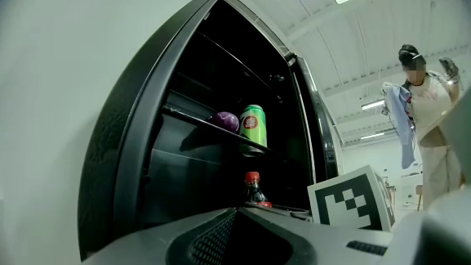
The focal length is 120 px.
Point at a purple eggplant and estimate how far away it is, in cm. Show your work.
Location: (225, 120)
Endpoints: (214, 115), (238, 125)
Apparent span = sqrt((238 - 214)^2 + (125 - 115)^2) = 26 px
Physical span ≈ 4.2 cm
Distance from the camera = focal length * physical span / apparent span = 120 * 4.2 / 26 = 19.4 cm
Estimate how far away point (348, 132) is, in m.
4.331
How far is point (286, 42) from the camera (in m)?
1.523
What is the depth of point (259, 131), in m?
0.265
